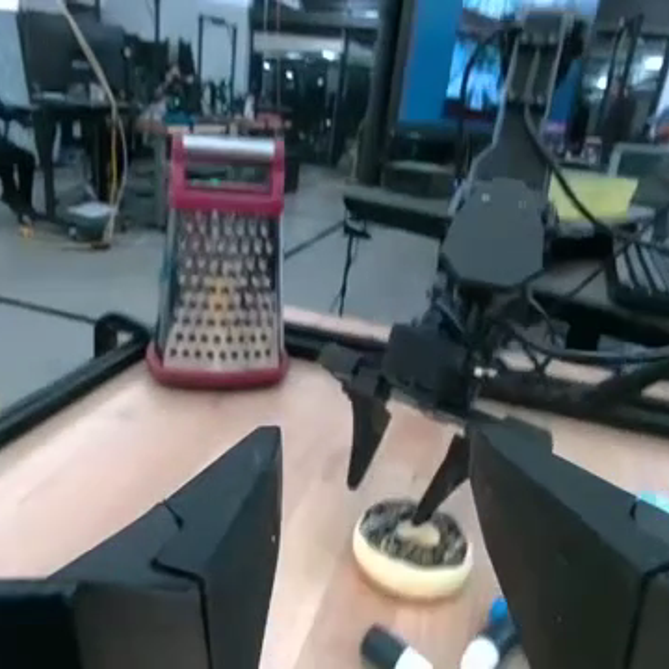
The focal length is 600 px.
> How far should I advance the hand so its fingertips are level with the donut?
22.5 cm
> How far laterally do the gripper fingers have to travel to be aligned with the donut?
5.2 cm right
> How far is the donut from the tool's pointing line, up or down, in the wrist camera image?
21.3 cm down
